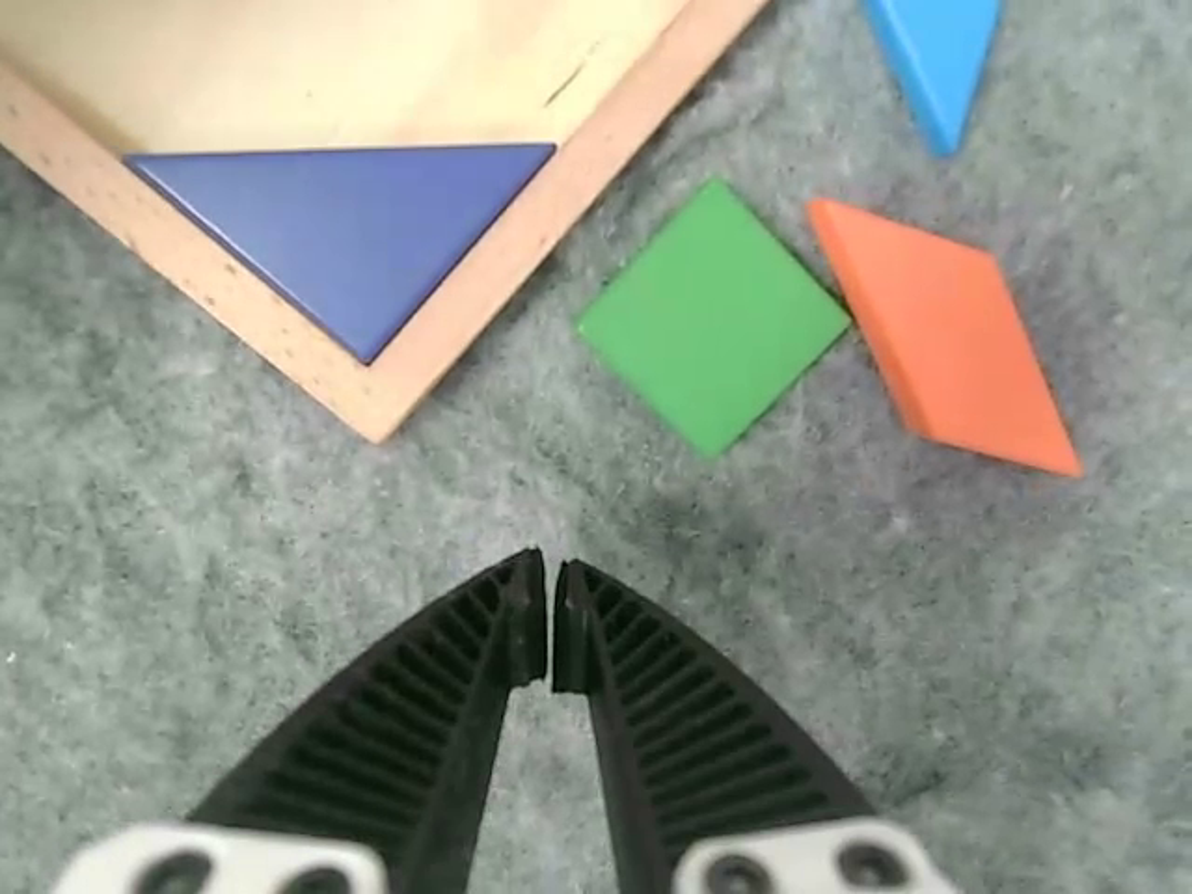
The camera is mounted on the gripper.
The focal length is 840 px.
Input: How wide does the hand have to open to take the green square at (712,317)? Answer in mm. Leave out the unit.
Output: 36
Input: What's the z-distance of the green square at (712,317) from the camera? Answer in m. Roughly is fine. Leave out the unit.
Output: 0.15
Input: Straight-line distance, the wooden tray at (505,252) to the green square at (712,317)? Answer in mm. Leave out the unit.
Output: 38
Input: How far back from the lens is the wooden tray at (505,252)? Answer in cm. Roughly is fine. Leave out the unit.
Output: 14
